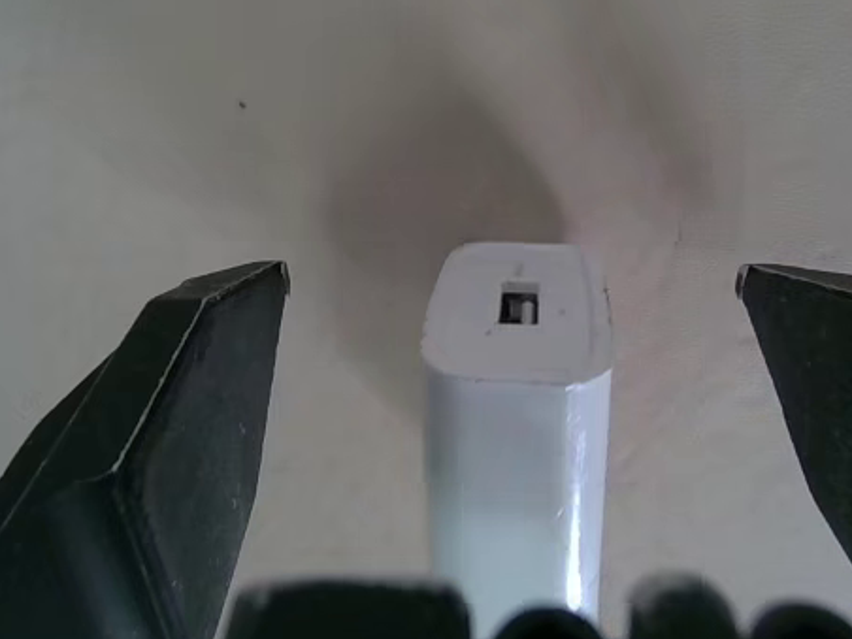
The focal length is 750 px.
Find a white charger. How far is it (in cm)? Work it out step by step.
Pixel: (517, 417)
Endpoints: (426, 441), (607, 441)
Apparent size = 607 - 426 = 181 px
Real size ≈ 2.1 cm
Depth = focal length · real size / apparent size = 750 · 2.1 / 181 = 8.7 cm
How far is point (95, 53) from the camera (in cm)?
11.1
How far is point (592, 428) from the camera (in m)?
0.085
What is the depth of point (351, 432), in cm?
12.4
